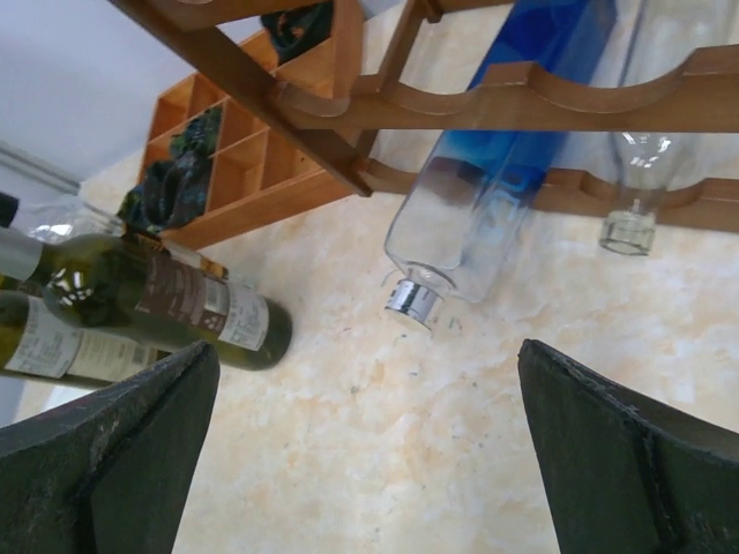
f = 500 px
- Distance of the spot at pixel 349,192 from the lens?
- ~19.9 in.
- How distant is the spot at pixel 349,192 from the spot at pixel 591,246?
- ~9.6 in.
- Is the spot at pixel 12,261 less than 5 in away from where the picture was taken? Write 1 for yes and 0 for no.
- 0
